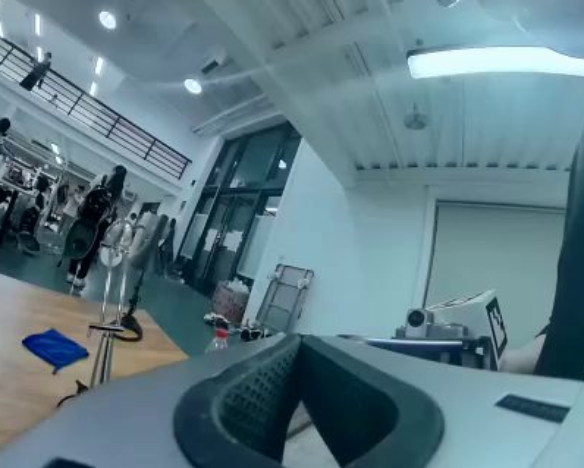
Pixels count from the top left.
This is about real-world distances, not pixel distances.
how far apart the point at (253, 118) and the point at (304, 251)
13.1 ft.
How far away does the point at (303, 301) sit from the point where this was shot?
9.3 ft.
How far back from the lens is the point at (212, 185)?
19.1 ft.
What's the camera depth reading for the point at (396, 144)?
7.4 ft.
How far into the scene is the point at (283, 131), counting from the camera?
16.4 ft.
